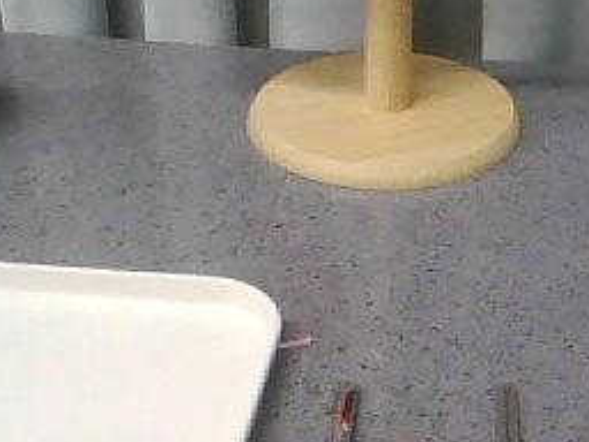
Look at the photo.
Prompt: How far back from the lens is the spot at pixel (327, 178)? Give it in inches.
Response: ~22.4 in

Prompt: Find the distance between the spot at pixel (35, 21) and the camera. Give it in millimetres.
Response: ~745 mm

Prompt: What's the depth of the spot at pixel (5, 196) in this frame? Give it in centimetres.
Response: ~56.9 cm

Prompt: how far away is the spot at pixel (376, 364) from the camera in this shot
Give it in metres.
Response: ~0.447 m

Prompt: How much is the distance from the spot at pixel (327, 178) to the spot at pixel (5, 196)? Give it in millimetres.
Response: ~155 mm

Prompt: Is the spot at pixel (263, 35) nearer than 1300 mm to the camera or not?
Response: yes

